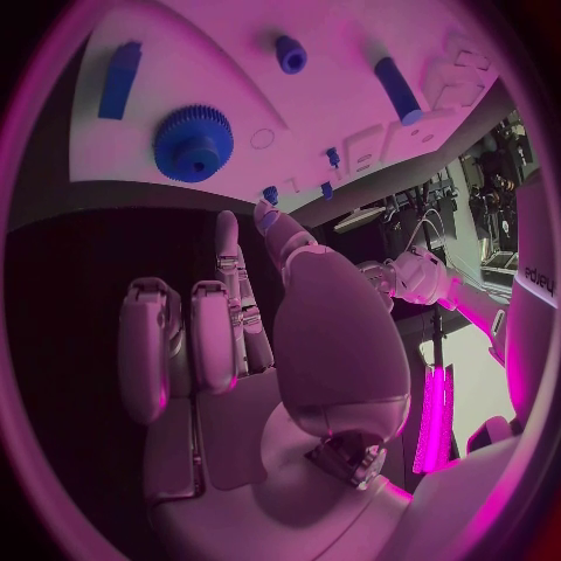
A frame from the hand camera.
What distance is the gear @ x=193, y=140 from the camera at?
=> 8 cm
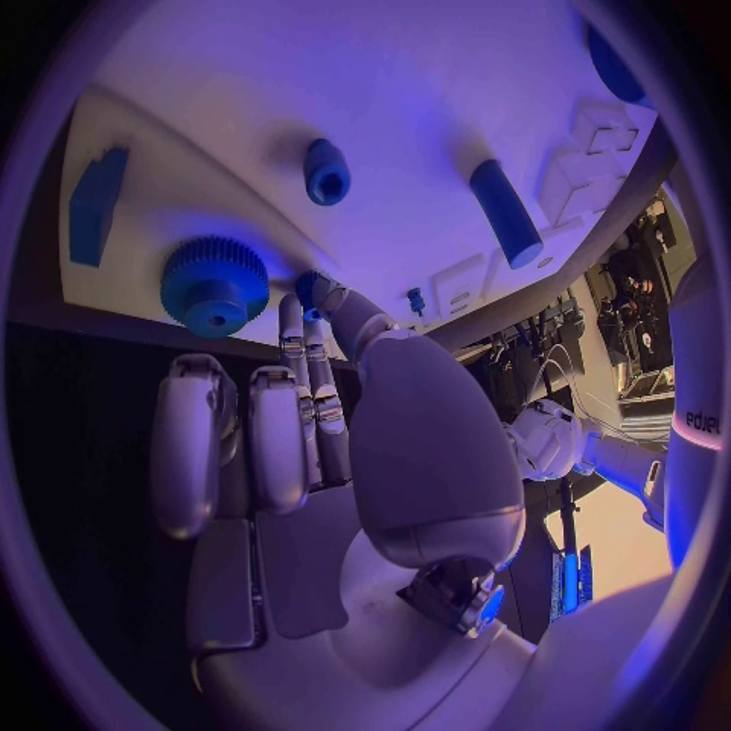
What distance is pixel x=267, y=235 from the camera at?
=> 8 cm
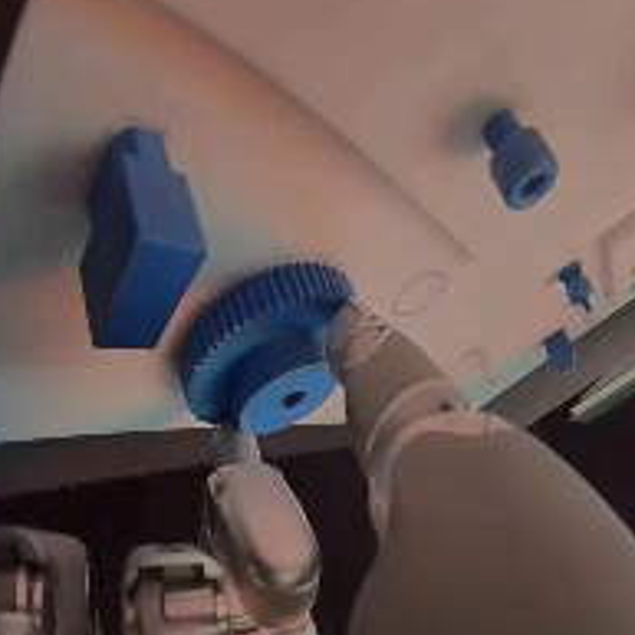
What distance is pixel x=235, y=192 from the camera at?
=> 9 cm
